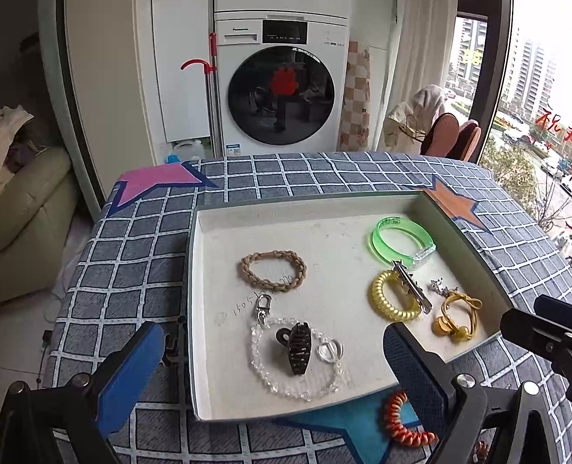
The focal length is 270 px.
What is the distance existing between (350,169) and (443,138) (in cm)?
61.7

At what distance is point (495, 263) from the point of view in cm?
27.2

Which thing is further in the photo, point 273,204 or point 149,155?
point 149,155

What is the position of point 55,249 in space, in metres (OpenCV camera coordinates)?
(-0.787, 0.044, 0.658)

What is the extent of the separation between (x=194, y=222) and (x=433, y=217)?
28.5cm

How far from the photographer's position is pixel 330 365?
18.2cm

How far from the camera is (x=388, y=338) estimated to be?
10.2 centimetres

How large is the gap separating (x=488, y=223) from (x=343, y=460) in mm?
398

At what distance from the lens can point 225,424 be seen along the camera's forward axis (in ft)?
0.476

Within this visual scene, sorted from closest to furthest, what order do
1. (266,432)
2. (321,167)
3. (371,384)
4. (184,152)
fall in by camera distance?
1. (266,432)
2. (371,384)
3. (321,167)
4. (184,152)

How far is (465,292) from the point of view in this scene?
239 mm

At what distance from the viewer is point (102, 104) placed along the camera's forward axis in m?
0.679

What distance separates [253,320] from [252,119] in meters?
1.118

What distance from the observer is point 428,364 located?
0.239 feet

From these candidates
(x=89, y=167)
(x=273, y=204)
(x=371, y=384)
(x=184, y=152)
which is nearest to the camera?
(x=371, y=384)

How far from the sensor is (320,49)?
3.233ft

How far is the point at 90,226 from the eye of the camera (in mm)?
1072

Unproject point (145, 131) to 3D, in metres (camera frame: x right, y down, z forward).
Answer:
(-0.491, -0.363, 0.801)

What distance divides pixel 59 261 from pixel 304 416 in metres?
0.989

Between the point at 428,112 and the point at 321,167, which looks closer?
the point at 321,167

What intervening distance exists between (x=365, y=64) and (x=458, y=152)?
67.4 cm

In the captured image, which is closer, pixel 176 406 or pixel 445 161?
pixel 176 406

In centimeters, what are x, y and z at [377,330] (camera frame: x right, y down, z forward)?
(7.8, 8.2, 20.5)
